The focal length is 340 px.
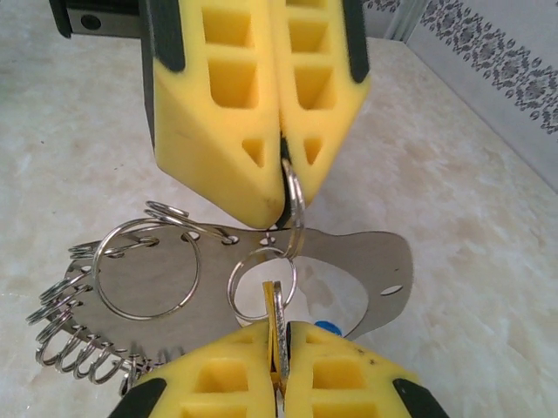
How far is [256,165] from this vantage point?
0.07m

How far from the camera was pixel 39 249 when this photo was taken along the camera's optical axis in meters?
0.25

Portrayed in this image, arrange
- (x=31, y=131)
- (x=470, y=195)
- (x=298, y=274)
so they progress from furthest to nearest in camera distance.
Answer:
(x=470, y=195) → (x=31, y=131) → (x=298, y=274)

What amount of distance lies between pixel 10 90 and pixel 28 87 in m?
0.01

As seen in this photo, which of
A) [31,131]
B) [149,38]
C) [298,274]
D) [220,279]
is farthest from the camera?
[31,131]

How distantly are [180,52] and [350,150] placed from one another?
383 millimetres

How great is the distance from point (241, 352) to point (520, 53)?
0.70 meters

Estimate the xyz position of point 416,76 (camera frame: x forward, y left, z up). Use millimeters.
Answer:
(635, -256, 255)

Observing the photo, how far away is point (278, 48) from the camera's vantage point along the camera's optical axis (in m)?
0.07

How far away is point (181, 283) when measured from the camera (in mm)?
117

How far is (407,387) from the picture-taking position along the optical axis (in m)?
0.06

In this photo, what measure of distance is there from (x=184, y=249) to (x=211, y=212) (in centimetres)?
20.8

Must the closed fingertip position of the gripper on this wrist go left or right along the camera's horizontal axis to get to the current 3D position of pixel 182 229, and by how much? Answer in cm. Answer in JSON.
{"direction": "left", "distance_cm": 3.0}

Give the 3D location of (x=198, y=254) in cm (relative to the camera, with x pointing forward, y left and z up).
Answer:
(11.0, 2.6, -1.4)

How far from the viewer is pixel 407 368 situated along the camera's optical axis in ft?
0.87

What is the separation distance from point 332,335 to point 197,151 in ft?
0.17

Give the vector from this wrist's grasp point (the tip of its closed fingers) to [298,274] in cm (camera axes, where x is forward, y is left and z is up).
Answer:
(20.2, -1.6, -1.8)

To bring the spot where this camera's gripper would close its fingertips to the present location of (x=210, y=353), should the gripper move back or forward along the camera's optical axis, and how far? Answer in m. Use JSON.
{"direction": "back", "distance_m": 0.020}

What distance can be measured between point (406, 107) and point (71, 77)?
468mm

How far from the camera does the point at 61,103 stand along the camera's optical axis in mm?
356

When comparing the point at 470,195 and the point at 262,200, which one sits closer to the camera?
the point at 262,200

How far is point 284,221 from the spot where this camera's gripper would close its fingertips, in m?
0.04

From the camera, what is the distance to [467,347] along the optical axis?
0.954ft

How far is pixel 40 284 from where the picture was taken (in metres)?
0.24

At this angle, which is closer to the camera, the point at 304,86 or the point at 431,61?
the point at 304,86

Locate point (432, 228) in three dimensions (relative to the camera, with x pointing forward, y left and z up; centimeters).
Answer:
(37.6, -16.9, -1.8)

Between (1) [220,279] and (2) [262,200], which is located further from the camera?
(1) [220,279]
